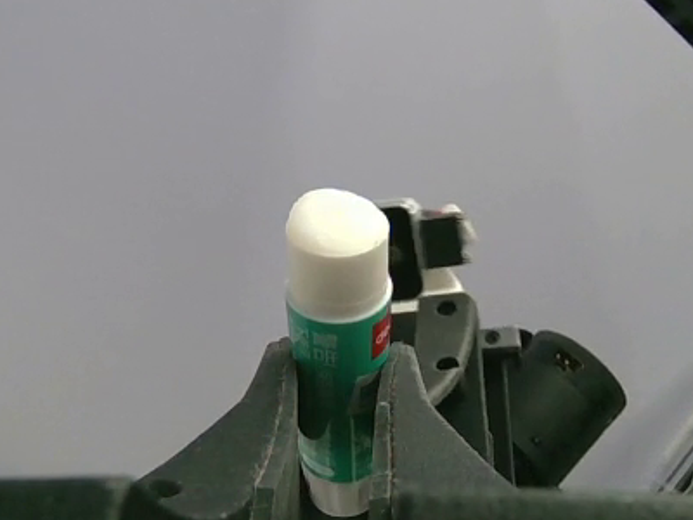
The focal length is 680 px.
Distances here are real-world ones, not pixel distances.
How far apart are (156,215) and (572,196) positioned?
1.559 ft

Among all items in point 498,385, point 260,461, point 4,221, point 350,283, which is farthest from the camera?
point 4,221

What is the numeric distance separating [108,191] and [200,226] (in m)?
0.107

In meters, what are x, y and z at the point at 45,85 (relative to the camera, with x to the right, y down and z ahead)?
(-0.326, -0.189, 0.754)

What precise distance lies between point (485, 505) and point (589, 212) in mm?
805

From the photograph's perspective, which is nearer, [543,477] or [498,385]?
[498,385]

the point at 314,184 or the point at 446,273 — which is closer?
the point at 446,273

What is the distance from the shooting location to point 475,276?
2.567ft

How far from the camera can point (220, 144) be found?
76.4 cm

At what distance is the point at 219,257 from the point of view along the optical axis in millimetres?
769

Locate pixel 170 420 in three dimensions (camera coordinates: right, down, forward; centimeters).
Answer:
(-19.8, 18.2, 77.3)

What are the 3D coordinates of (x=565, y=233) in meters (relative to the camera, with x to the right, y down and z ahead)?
(0.257, -0.031, 0.785)

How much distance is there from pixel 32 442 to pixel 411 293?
2.096 feet

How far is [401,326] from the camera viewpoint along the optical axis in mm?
263

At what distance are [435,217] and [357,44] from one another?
20.40 inches

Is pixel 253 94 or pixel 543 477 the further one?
pixel 253 94

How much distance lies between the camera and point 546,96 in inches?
30.50

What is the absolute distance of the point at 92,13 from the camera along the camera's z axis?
0.752 m

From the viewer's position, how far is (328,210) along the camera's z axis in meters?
0.117

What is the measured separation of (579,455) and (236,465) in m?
0.262

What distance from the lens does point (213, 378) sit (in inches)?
30.46

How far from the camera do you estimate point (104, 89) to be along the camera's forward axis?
757 millimetres

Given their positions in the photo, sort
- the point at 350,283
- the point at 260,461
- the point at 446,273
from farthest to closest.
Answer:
1. the point at 446,273
2. the point at 350,283
3. the point at 260,461
